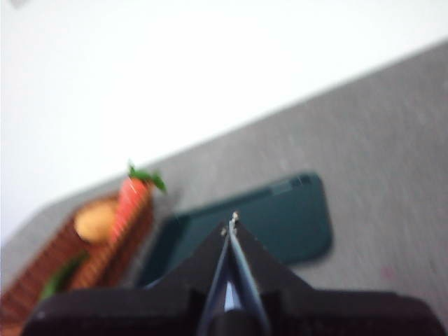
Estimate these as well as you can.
(1) How far must the arm move sideways so the gripper is aligned with the dark tray at pixel x=280, y=220?
a: 0.065 m to the right
b: 0.065 m to the left
Solution: a
